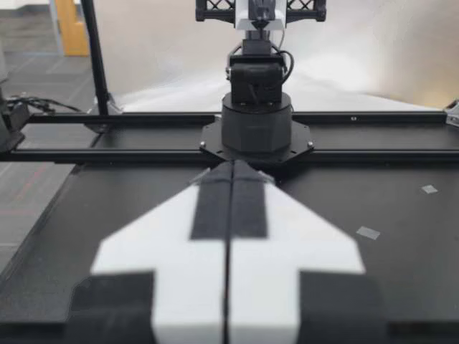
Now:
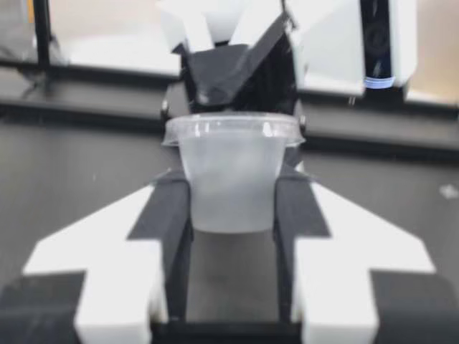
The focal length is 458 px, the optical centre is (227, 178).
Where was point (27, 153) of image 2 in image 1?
[108, 193]
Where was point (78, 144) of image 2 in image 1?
[142, 181]
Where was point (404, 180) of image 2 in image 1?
[393, 183]
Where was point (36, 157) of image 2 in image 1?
[115, 195]
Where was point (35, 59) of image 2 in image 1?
[97, 113]
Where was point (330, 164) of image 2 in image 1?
[334, 176]
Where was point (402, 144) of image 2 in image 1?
[392, 154]
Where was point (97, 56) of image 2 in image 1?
[143, 104]
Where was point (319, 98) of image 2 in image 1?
[326, 119]
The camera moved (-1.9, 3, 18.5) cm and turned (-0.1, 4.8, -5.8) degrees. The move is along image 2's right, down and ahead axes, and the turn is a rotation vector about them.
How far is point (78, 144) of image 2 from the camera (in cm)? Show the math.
In image 1: (142, 181)
Lens distortion: small
Corrected for the turn = (142, 181) rotated by (0.1, -4.8, 5.8) degrees = (102, 170)
Disparity in y = 170 − 144 = 26 px
Pixels from centre = 170 − 178 = -8 px
Depth = (focal length × move down − pixels from centre × move ahead) ÷ disparity = (458 × 3 − (-8) × 18.5) ÷ 26 = (1374 − (-148)) ÷ 26 = 1522 ÷ 26 = 58.5 cm
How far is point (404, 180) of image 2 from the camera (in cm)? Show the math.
In image 1: (393, 183)
Lens distortion: small
Corrected for the turn = (393, 183) rotated by (0.1, -4.8, 5.8) degrees = (350, 196)
Disparity in x = 350 − 404 = -54 px
Pixels from centre = 350 − 227 = 123 px
Depth = (focal length × move right − pixels from centre × move ahead) ÷ disparity = (458 × (-1.9) − 123 × 18.5) ÷ (-54) = (-870.2 − 2275.5) ÷ (-54) = -3145.7 ÷ (-54) = 58.3 cm
